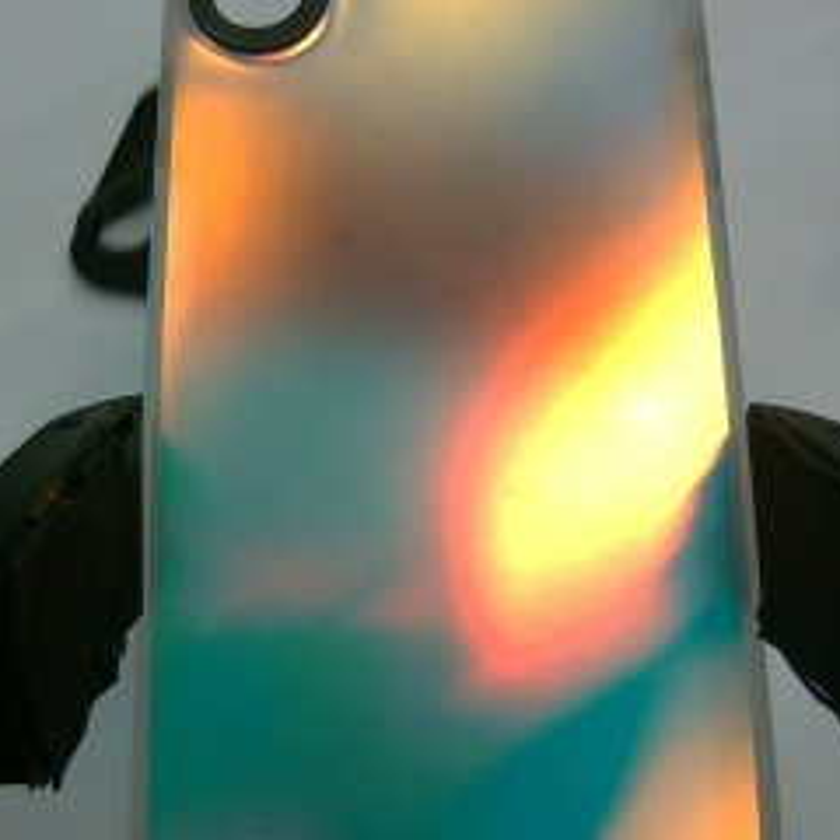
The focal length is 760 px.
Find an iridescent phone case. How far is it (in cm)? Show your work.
Position in the image: (449, 659)
Opposite edges: (152, 420), (733, 420)
Apparent size = 733 − 152 = 581 px
Actual size ≈ 6.7 cm
Distance from the camera = focal length × actual size ÷ apparent size = 760 × 6.7 ÷ 581 = 8.8 cm
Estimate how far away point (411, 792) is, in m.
0.082
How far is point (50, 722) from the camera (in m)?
0.069
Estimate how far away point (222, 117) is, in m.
0.095
